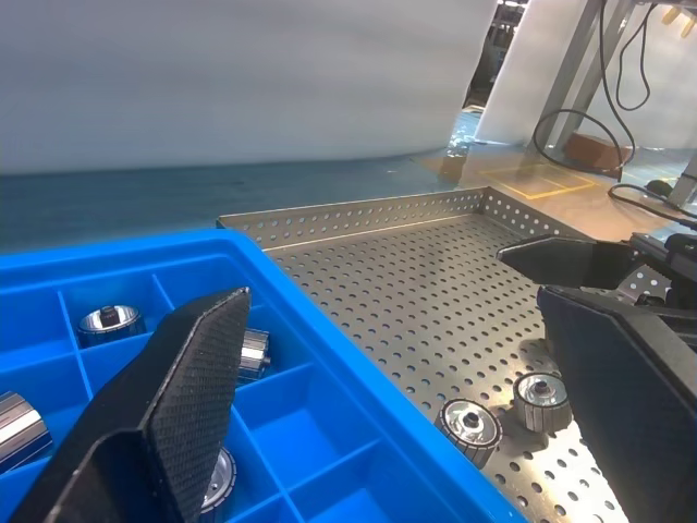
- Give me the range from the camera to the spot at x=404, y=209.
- 53.1 centimeters
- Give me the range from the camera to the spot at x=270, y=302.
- 25.0 centimeters
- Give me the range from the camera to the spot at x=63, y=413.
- 20.2 centimeters
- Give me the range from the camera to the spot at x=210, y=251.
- 27.2 centimeters
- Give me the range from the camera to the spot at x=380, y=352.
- 31.9 centimeters
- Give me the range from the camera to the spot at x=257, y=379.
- 23.3 centimeters
